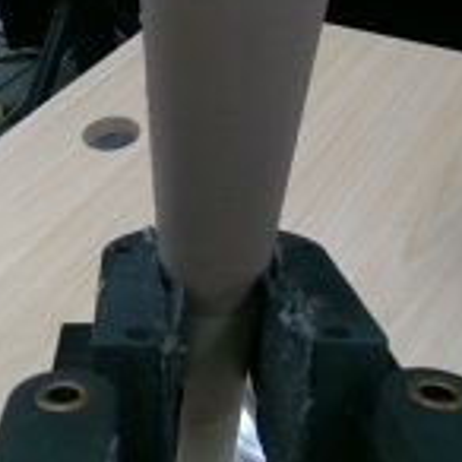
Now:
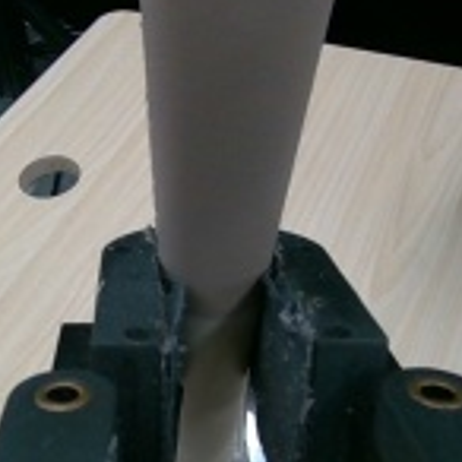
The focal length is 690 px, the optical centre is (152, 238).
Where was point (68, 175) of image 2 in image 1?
[127, 135]
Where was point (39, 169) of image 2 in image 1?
[103, 127]
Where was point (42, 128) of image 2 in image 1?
[110, 92]
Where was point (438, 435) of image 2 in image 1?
on the gripper
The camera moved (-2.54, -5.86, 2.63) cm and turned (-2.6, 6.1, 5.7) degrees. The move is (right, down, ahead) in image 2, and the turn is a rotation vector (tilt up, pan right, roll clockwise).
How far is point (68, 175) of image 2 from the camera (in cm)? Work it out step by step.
In image 1: (127, 135)
Lens distortion: small
With the camera's turn undone = (127, 135) rotated by (2.6, -6.1, -5.7) degrees = (41, 108)
Parallax in y = 108 − 175 = -67 px
Pixels from centre = 108 − 238 = -130 px
Depth = (focal length × move down − pixels from centre × move ahead) ÷ parallax = (690 × (-5.86) − (-130) × 2.63) ÷ (-67) = (-4043.4 − (-341.9)) ÷ (-67) = -3701.5 ÷ (-67) = 55.2 cm
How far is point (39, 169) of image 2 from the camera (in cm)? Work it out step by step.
In image 1: (103, 127)
Lens distortion: small
With the camera's turn undone = (103, 127) rotated by (2.6, -6.1, -5.7) degrees = (15, 102)
Parallax in y = 102 − 169 = -67 px
Pixels from centre = 102 − 238 = -136 px
Depth = (focal length × move down − pixels from centre × move ahead) ÷ parallax = (690 × (-5.86) − (-136) × 2.63) ÷ (-67) = (-4043.4 − (-357.68)) ÷ (-67) = -3685.72 ÷ (-67) = 55.0 cm
